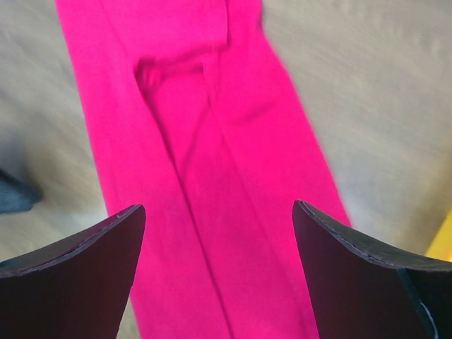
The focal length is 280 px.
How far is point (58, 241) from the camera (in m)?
0.094
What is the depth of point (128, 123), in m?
0.332
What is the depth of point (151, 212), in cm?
32.0
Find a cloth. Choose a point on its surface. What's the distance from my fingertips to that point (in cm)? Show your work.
Where the fingertips would meet: pixel (217, 207), depth ≈ 14.9 cm
Cloth: pixel (201, 135), depth ≈ 32.0 cm
Forward = object depth - fingertip depth = 32.0 - 14.9 = 17.1 cm
Right of the fingertips ≈ -2.4 cm
Down from the fingertips ≈ -6.0 cm
Straight-line distance = √(forward² + right² + down²) = √(17.1² + (-2.4)² + (-6.0)²) = 18.3 cm
